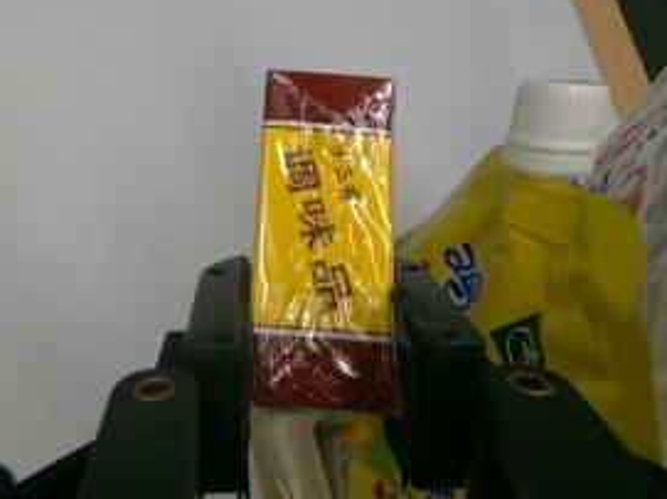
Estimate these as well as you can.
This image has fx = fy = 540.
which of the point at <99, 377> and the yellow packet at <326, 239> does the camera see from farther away the point at <99, 377>
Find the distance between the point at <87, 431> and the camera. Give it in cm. 25.0 centimeters
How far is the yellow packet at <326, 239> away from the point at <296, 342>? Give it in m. 0.020 meters
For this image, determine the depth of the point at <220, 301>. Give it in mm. 87 millimeters
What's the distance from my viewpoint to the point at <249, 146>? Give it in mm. 318 millimeters
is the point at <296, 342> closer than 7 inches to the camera yes
